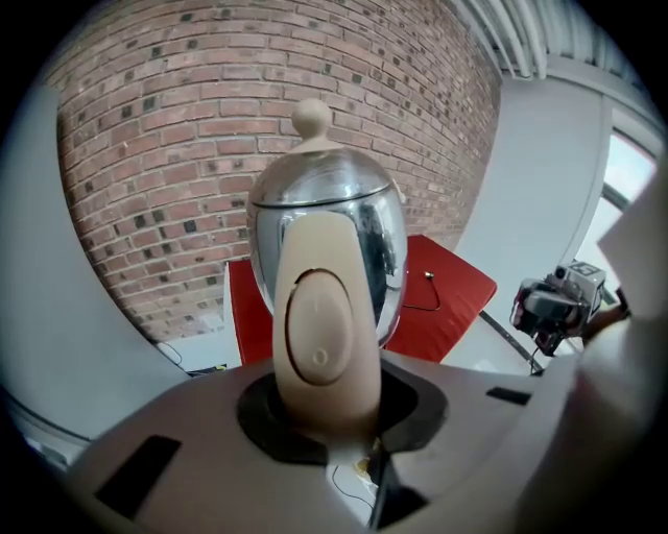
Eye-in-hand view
[request] distance from camera to the spot at <296, 166>? Reply in plain English.
[reply] Maybe 3.4 in.
[request] Judging from the image, how far is the spot at <205, 243> from the spot at <430, 176>? Reply in plain English.
[reply] Straight line: 46.9 in.
[request] distance the spot at <296, 166> and the spot at <254, 349>
Reply in plain English.
[reply] That's roughly 14.6 in.
[request] How far off is the spot at <430, 176> from whoever took this picture? Reply in plain English.
[reply] 31.4 in.
[request] is the spot at <446, 353> nearer to camera compared to the spot at <430, 189>
Return a boolean.
[reply] true
[request] Could you estimate how far the spot at <255, 135> is from the camera? Reply in plain English.
[reply] It's roughly 14.2 in from the lens.
[request] What distance is there between the spot at <446, 353> and the spot at <255, 135>? Reply in plain English.
[reply] They're about 32.7 in apart.
